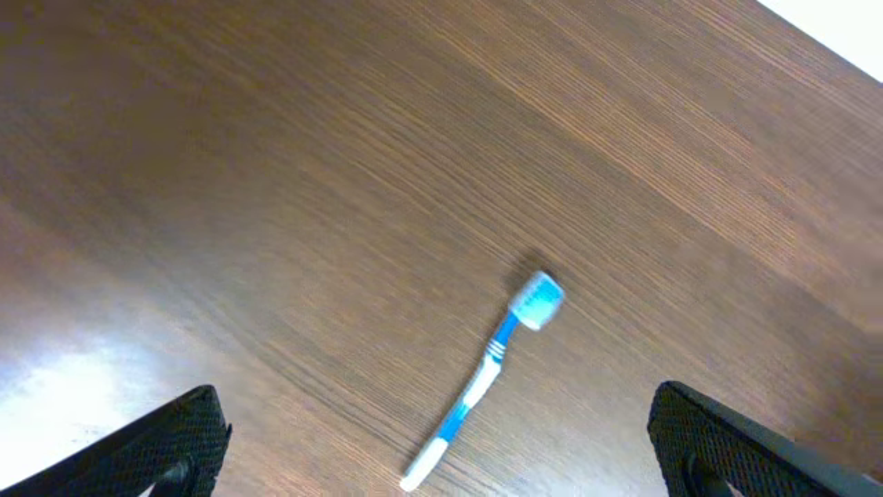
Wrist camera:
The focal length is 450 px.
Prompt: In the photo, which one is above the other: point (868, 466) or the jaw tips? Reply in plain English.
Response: In the photo, the jaw tips are above point (868, 466).

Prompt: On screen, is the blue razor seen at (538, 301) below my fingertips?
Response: No.

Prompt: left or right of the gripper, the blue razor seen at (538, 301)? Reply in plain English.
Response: In this image, the blue razor seen at (538, 301) sits on the gripper's right.

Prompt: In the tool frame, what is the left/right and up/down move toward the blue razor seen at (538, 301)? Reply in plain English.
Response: To center the blue razor seen at (538, 301) on the tool axis, the gripper moves 6.8cm right and 10.0cm down.

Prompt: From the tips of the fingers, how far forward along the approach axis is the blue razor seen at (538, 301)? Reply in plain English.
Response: The forward offset of the blue razor seen at (538, 301) from the gripper's fingertips along the gripper's pointing direction is 19.8cm.

